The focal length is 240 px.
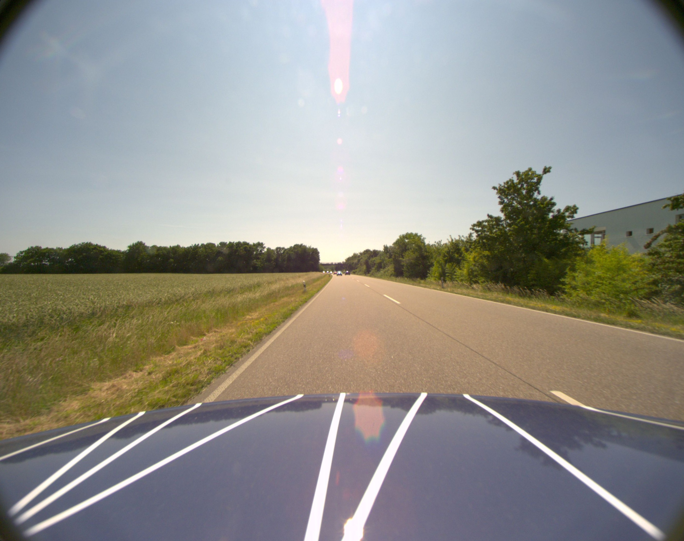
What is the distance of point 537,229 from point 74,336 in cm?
2146

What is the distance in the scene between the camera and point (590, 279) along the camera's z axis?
33.2 ft

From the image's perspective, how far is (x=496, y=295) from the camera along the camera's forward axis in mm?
14115

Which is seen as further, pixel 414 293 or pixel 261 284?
pixel 261 284

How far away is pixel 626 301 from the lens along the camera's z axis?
863 centimetres

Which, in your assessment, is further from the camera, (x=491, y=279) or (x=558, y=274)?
(x=491, y=279)

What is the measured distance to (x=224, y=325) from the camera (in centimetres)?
873

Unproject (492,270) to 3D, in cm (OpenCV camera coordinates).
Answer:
(1099, -18, 1777)

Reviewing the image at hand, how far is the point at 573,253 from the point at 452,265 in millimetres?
11258

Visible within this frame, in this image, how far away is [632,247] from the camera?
22.1 meters

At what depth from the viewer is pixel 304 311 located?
396 inches

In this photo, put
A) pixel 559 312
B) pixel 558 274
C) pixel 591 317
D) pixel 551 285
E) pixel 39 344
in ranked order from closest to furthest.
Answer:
pixel 39 344 < pixel 591 317 < pixel 559 312 < pixel 558 274 < pixel 551 285

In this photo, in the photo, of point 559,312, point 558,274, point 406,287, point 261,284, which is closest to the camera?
point 559,312

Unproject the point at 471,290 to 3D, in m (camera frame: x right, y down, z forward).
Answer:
(8.92, 1.24, 16.77)

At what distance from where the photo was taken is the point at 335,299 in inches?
541

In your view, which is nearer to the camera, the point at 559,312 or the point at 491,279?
the point at 559,312

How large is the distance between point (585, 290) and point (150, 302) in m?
18.4

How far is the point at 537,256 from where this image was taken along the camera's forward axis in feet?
49.0

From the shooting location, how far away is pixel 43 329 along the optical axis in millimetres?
6531

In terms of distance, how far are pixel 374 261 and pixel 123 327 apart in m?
64.6

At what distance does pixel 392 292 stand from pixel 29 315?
16126 millimetres

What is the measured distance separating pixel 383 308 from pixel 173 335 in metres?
7.23

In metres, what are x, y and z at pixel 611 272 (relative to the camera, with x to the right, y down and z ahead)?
(11.86, -0.02, 10.64)
